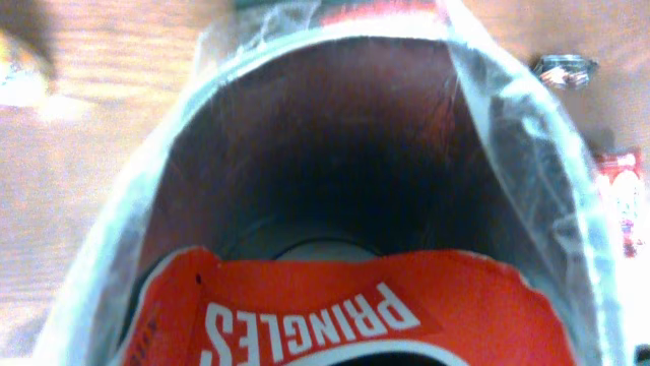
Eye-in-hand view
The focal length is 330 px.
The estimated depth of the spot at pixel [583, 33] from the camera is 17 inches.
Of the spot at pixel [576, 63] and the spot at pixel [149, 118], the one sitting further away is the spot at pixel [576, 63].
The camera is separated from the spot at pixel [616, 194] by 15 inches.
The spot at pixel [551, 55] is more remote from the camera than the spot at pixel [59, 138] by 4 inches.
Between the spot at pixel [621, 102] and the spot at pixel [59, 138], the distance is 26 inches.
The spot at pixel [621, 102] appears at a camera distance of 17 inches.
